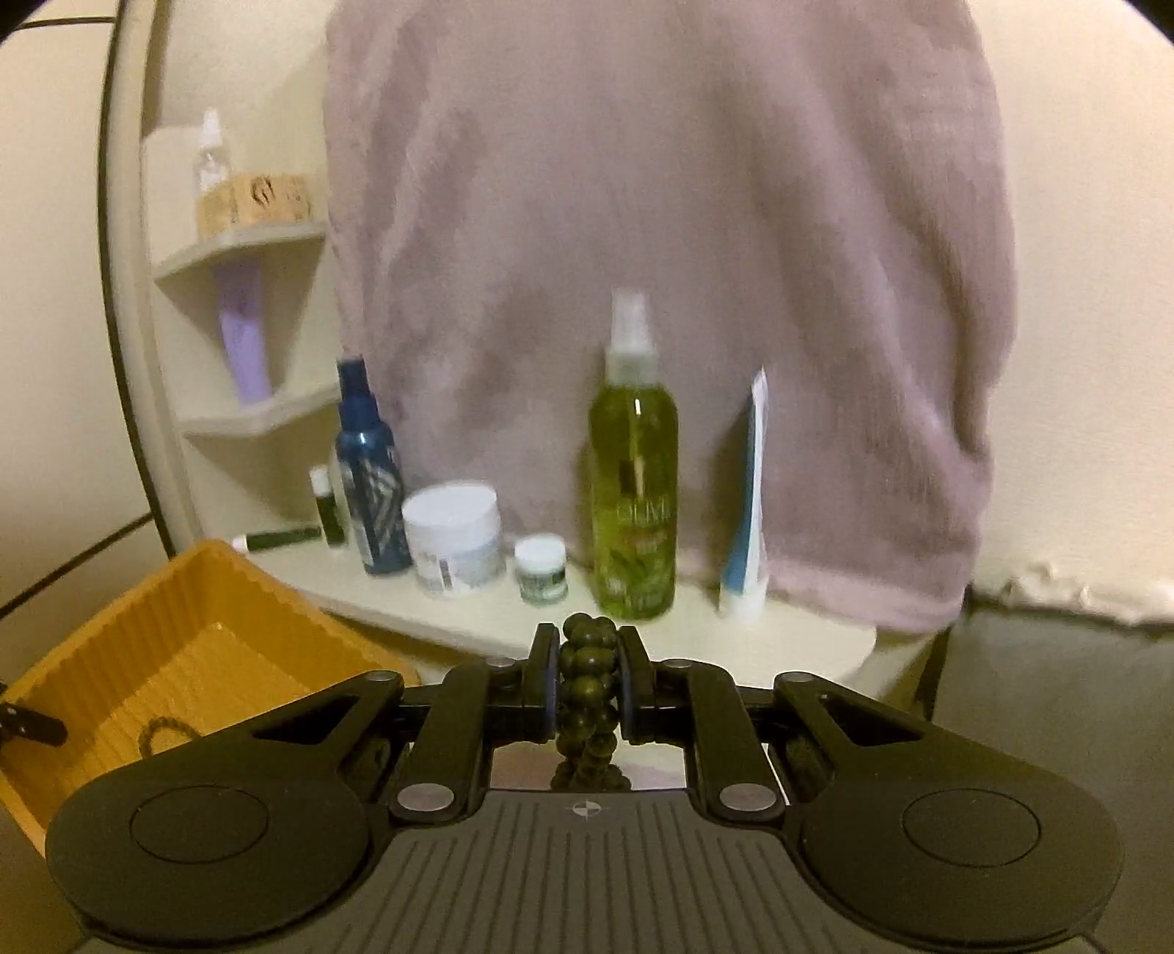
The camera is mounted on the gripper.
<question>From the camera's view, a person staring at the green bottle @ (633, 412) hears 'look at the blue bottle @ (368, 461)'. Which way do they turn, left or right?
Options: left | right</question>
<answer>left</answer>
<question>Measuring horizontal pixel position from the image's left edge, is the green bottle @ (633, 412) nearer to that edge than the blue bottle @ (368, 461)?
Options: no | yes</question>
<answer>no</answer>
